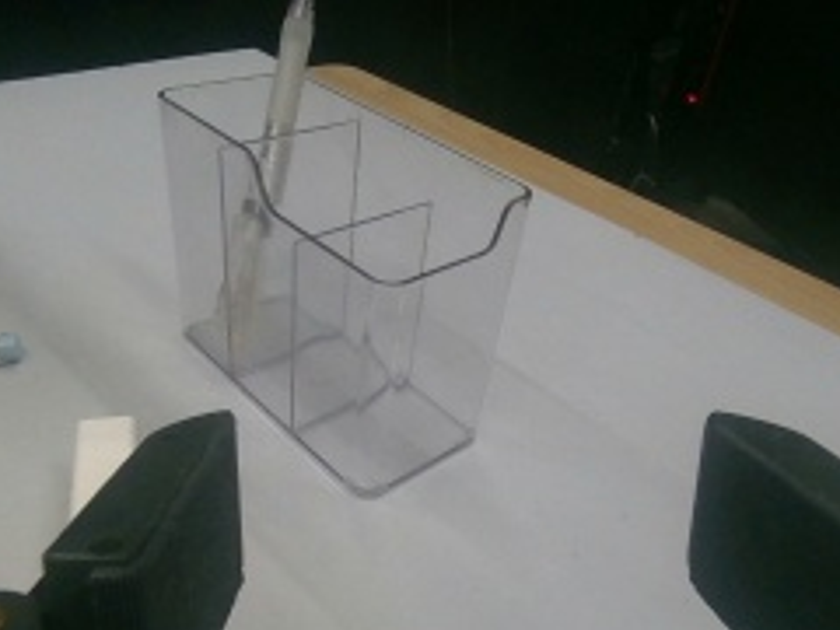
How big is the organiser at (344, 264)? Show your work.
Actual span: about 12.2 cm
Edges: (283, 426), (355, 102)
Apparent span = sqrt((355 - 283)^2 + (426 - 102)^2) = 332 px
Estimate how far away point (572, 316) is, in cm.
37.7
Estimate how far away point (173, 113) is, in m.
0.258
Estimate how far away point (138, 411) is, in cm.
29.0
